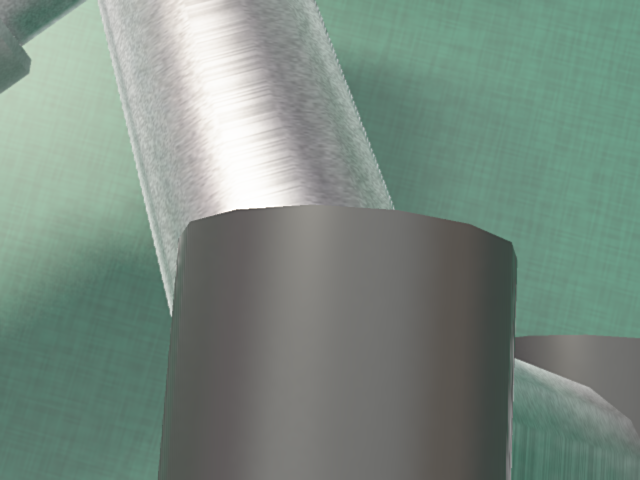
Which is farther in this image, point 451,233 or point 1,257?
point 1,257

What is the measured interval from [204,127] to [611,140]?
29.5cm

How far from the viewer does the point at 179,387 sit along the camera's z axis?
279 millimetres

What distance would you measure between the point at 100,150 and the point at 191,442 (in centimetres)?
31.4

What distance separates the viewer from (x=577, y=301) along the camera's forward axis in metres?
0.557

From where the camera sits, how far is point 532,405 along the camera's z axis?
31.9 cm

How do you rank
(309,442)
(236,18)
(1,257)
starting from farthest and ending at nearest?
1. (1,257)
2. (236,18)
3. (309,442)

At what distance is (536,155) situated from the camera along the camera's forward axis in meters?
0.571

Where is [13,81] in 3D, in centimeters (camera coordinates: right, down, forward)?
(-9.2, -4.7, 42.1)

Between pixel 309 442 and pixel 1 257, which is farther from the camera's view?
pixel 1 257

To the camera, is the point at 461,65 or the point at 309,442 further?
the point at 461,65

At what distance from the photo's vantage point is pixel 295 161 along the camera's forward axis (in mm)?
305

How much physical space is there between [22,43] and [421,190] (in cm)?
19.7

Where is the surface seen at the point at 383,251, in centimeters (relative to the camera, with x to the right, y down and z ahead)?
(1.2, 0.2, 26.7)

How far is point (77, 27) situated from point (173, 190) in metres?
0.286

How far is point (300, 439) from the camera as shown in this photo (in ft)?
0.848

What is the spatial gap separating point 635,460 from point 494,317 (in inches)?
4.26

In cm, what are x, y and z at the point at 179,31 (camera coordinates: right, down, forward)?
(-3.3, -5.0, 33.6)

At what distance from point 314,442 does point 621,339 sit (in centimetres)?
15.3

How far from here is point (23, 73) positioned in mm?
420

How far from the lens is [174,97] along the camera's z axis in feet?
1.069

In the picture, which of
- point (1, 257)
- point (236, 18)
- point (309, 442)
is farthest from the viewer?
point (1, 257)

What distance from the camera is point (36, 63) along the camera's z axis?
0.579 metres
